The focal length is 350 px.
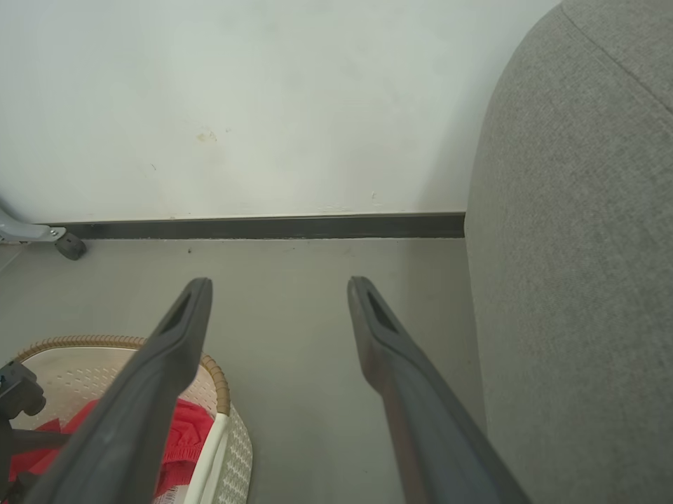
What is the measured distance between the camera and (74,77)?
0.47 m

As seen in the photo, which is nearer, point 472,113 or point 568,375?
point 568,375

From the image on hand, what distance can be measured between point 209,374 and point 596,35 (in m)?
0.37

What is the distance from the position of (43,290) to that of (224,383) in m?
0.63

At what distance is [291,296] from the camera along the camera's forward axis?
1.769 ft

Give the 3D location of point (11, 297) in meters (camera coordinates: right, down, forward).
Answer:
(-0.708, 0.096, 0.645)

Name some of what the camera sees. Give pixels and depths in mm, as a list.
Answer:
- dark baseboard (265, 227): 618 mm
- grey seat (616, 281): 136 mm

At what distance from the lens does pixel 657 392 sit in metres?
0.11

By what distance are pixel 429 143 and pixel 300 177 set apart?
0.19 meters

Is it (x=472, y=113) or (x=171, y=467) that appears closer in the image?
(x=171, y=467)

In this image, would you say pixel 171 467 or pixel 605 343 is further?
pixel 171 467

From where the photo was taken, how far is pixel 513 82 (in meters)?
0.28

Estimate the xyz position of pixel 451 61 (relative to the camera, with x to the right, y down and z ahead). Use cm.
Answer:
(12.1, -20.3, 39.4)

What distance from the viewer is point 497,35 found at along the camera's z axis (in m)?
0.37

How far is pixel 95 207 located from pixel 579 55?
0.80m

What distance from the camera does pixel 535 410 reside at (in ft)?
0.57

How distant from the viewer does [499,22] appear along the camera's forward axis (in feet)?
1.18

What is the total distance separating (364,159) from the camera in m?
0.49
